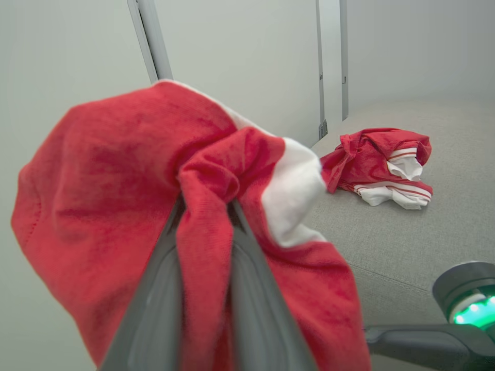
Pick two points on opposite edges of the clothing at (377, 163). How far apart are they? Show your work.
Real size: about 15.4 cm
Edges: (374, 206), (380, 128)
Apparent size = sqrt((380 - 374)^2 + (206 - 128)^2) = 78 px
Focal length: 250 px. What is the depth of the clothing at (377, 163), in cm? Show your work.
Depth = focal length * real size / apparent size = 250 * 15.4 / 78 = 49.4 cm
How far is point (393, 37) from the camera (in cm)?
100.0
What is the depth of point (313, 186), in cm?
8.7
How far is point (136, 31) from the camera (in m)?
0.591
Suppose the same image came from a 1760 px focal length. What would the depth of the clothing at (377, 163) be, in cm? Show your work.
Depth = focal length * real size / apparent size = 1760 * 15.4 / 78 = 347.5 cm
